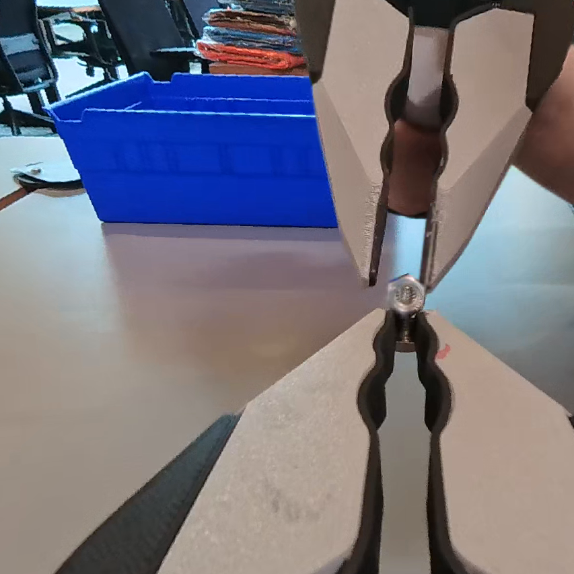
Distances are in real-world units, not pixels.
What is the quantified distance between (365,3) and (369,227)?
0.083 m

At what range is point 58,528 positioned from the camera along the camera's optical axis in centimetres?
25.1

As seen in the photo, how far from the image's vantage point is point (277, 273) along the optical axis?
46.1 cm

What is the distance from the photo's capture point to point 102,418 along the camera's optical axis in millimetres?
316

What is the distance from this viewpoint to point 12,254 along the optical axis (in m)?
0.529

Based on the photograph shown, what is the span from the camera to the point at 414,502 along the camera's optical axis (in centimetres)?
23.4

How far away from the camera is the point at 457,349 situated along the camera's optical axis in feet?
0.354

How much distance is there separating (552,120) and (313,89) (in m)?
0.174

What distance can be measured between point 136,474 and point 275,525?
220 mm

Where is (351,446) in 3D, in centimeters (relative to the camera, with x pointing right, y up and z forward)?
(1.1, -2.7, 8.7)

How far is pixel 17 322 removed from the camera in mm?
423

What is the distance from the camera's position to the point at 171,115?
50.8 cm

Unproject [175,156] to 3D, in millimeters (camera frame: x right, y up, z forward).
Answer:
(-88, 108, 529)

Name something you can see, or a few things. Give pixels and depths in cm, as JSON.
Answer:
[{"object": "table", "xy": [42, 348], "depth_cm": 38.9}]
